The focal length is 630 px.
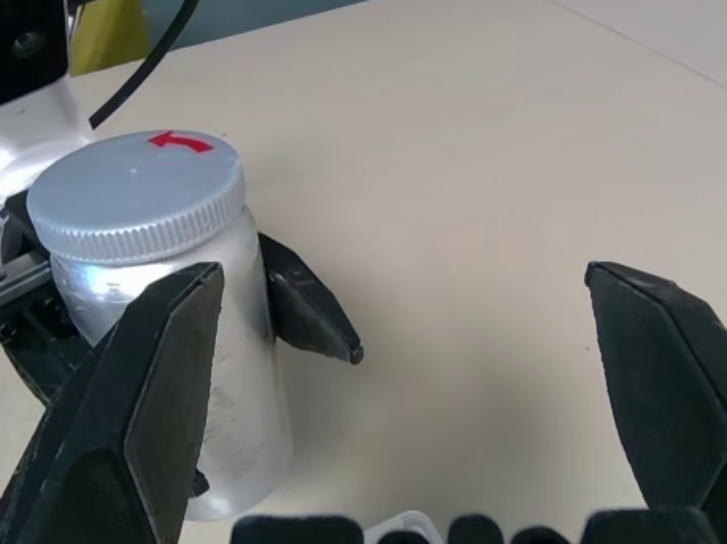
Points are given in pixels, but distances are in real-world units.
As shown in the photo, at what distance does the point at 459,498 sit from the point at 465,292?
12.3 cm

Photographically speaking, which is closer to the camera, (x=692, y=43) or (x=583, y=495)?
(x=583, y=495)

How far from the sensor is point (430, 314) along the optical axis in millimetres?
340

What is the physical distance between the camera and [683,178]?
40.2 cm

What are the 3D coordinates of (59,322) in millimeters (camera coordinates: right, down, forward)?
(-84, 14, 171)

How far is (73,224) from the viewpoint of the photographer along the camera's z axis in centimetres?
14.5

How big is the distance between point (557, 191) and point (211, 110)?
33.0 cm

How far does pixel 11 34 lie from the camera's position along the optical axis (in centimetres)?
15.7

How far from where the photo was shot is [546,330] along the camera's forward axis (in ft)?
1.05

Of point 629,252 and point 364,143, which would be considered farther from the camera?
point 364,143

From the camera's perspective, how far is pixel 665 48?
546 mm

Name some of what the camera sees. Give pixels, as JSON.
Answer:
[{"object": "bottle", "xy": [248, 392]}]

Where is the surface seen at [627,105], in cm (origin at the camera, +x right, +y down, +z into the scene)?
(20.6, -13.0, 48.0)

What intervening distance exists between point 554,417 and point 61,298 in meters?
0.21

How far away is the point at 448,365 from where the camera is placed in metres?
0.31

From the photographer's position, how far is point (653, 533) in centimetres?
6.1

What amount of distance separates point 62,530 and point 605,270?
0.10 meters

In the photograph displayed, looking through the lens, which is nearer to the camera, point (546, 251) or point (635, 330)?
point (635, 330)
